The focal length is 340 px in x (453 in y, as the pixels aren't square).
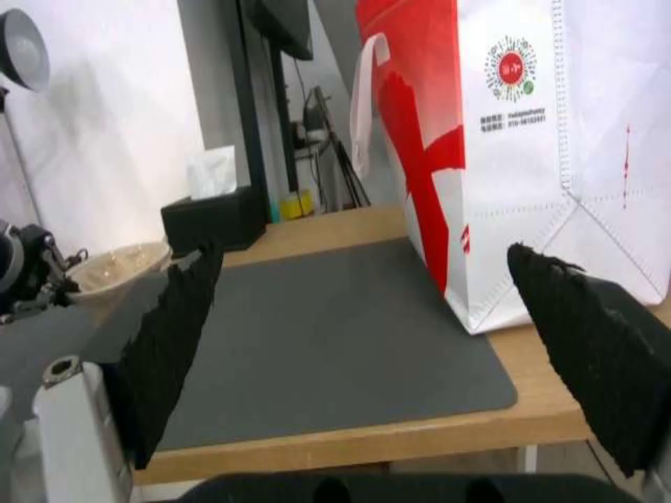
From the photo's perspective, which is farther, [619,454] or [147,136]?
[147,136]

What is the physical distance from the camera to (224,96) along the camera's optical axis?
105.0 centimetres

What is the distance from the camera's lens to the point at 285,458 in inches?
11.87

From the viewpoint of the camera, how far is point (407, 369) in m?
0.345

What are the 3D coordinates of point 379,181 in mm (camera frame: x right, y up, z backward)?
(402, 498, -3259)

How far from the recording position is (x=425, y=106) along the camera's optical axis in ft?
1.135

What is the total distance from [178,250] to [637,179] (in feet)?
2.678

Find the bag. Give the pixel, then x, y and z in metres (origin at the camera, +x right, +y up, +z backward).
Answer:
(560,140), at (0.209, 0.078, -0.316)

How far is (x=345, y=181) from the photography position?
130.99 inches

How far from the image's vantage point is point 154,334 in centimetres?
8.3

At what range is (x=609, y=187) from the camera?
0.322m

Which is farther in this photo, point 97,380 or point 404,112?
point 404,112

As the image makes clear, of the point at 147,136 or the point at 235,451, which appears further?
the point at 147,136

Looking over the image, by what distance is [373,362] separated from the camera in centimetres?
36.5

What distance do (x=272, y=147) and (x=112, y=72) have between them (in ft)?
1.932

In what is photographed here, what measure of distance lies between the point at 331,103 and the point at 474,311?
2.815 meters

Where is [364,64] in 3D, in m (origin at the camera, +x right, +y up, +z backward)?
(0.030, 0.154, -0.373)

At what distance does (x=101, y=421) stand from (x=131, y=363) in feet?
0.033
